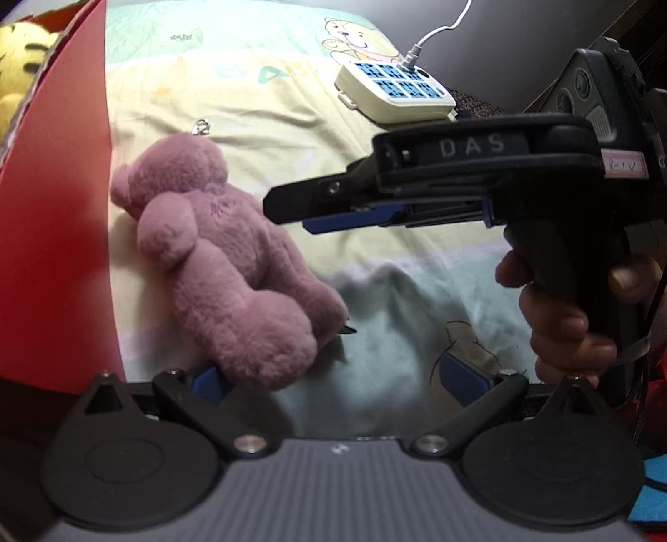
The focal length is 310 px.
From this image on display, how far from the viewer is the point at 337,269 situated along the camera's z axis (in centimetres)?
21.0

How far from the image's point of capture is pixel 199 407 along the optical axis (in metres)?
0.07

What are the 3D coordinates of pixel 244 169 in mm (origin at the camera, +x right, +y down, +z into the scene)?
(-75, -82, 215)

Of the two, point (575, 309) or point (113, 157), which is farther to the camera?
point (113, 157)

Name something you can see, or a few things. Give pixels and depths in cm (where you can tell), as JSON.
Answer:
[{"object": "pink plush bear", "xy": [221, 267]}, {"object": "white power strip", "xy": [396, 90], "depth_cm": 30.3}]

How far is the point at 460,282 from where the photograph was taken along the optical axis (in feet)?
0.84

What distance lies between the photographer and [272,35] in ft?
1.07

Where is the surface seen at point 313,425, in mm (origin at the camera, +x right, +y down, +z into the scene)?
(-17, 83, 160)

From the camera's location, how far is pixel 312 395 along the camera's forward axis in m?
0.17

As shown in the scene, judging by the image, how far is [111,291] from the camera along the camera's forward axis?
143 mm

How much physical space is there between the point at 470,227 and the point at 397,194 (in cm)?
22.3

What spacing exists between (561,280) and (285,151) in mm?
218

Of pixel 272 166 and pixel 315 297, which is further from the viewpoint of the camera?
pixel 272 166

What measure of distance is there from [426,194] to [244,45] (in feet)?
1.17

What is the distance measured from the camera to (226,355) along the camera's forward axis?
0.11 metres

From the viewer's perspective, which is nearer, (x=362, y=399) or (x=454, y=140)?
(x=454, y=140)

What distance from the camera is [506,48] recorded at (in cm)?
66.9

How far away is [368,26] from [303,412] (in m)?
0.66
